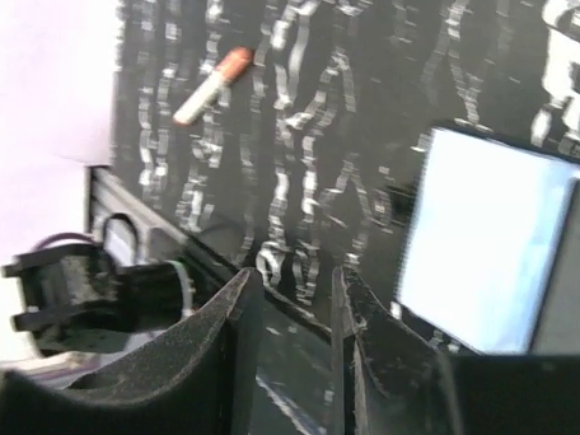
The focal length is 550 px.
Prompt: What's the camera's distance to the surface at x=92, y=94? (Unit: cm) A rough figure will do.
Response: Roughly 73 centimetres.

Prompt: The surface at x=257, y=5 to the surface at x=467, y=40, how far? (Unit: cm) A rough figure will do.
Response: 19 centimetres

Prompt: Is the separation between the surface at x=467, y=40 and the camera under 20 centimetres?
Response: No

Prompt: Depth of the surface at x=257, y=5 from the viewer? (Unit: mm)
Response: Maybe 406 millimetres.

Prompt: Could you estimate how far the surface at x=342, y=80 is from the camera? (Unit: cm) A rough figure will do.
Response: Depth: 33 centimetres.

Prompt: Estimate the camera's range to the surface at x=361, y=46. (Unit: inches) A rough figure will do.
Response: Roughly 13 inches.

